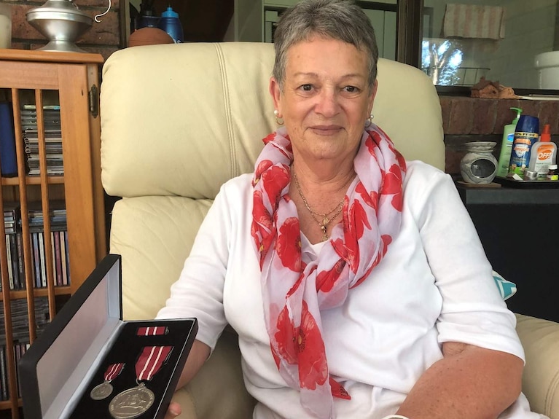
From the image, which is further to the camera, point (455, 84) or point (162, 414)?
point (455, 84)

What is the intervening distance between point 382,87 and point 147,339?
2.72 ft

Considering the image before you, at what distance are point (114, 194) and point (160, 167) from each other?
130mm

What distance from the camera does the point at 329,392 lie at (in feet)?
2.63

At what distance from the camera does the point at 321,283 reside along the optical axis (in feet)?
2.69

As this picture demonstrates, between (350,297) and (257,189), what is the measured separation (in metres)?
0.27

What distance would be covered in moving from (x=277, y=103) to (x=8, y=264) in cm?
92

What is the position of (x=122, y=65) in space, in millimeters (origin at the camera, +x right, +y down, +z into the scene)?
(-359, -329, 1103)

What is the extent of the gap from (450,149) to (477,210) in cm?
43

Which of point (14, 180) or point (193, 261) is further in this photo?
point (14, 180)

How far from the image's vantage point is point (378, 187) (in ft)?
2.92

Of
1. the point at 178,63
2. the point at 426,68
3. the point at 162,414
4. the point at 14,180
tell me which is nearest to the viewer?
the point at 162,414

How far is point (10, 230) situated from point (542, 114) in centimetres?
206

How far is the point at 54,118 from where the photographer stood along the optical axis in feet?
4.45

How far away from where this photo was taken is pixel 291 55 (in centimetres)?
91

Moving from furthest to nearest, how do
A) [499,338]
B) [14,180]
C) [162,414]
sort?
[14,180] > [499,338] > [162,414]

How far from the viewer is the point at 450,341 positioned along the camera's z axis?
84 cm

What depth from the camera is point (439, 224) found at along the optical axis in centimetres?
86

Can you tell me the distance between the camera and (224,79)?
1142mm

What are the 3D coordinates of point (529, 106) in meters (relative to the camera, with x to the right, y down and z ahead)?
(1.06, -0.44, 2.03)

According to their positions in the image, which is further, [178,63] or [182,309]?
[178,63]

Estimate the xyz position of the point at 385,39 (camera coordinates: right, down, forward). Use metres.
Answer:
(0.75, -1.20, 3.39)

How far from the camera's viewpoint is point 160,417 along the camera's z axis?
561 mm
